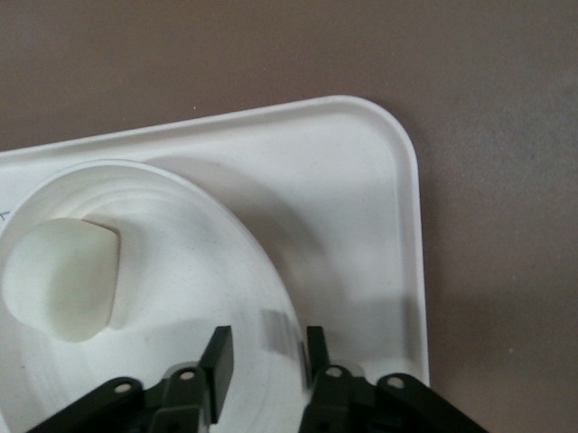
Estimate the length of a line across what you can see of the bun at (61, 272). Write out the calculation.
Physical span ≈ 5.7 cm
Opposite edges: (47, 334), (74, 219)
Apparent span = √((74 - 47)² + (334 - 219)²) = 118 px
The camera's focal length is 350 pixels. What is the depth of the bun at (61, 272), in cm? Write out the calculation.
Depth = focal length · physical span / apparent span = 350 · 5.7 / 118 = 16.9 cm
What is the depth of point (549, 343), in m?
0.14
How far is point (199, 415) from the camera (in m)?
0.09
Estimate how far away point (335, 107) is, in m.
0.15
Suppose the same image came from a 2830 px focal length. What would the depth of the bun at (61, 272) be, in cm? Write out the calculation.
Depth = focal length · physical span / apparent span = 2830 · 5.7 / 118 = 136.7 cm
